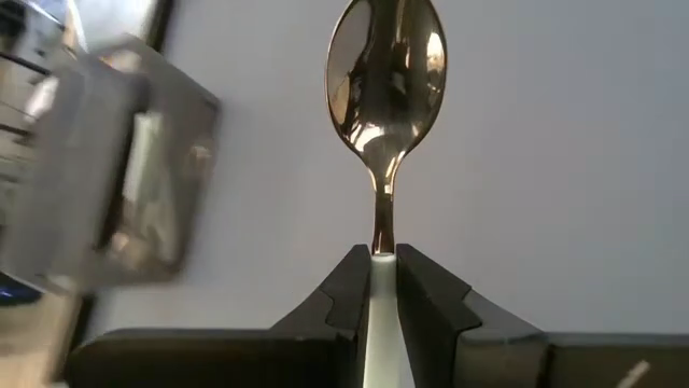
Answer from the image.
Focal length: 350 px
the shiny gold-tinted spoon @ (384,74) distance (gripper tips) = 2.2 inches
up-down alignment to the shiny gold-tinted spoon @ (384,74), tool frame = up by 2.1 inches
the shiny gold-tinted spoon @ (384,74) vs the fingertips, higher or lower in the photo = higher
